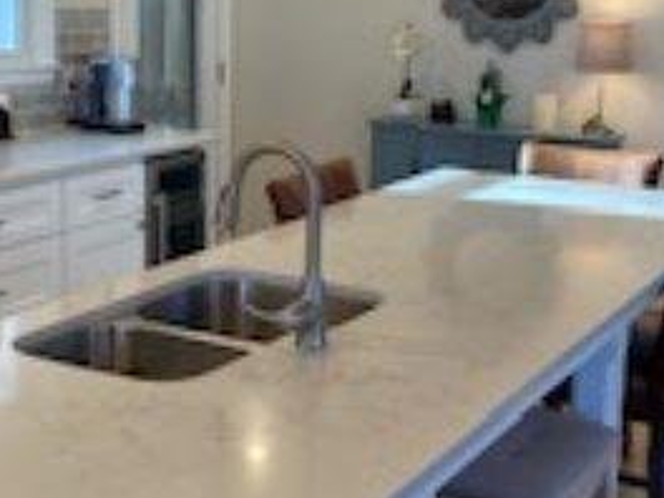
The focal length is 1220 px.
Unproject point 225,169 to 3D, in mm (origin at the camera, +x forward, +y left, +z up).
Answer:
(6248, 554, 410)

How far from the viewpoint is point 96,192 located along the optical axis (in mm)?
4301

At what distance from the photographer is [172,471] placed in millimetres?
1616

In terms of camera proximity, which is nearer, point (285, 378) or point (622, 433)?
point (285, 378)

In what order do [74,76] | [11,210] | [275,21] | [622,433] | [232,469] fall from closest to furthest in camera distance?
[232,469] → [622,433] → [11,210] → [74,76] → [275,21]

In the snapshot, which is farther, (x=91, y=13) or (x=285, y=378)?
(x=91, y=13)

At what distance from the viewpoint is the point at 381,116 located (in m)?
5.75

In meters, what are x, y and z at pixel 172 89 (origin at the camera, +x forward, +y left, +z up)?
(5.88, 0.78, 0.78)

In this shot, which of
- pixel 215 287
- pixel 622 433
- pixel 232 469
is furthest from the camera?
pixel 622 433

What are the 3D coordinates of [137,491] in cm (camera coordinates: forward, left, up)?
(155, 25, -31)

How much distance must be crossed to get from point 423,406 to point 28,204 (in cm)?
244

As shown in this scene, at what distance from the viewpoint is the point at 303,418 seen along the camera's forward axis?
1.82 metres

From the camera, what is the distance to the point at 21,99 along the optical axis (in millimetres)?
4861

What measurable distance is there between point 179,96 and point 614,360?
348 cm

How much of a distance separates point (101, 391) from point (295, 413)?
32 centimetres

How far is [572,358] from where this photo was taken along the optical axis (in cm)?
222

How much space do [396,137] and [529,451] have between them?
3128 mm

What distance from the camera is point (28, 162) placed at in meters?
4.10

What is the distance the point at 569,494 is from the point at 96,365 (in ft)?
3.16

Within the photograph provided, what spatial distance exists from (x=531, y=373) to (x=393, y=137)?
3553mm

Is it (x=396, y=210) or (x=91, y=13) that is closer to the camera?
(x=396, y=210)

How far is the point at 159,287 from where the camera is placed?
2.54 metres

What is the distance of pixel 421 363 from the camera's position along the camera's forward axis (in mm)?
2081
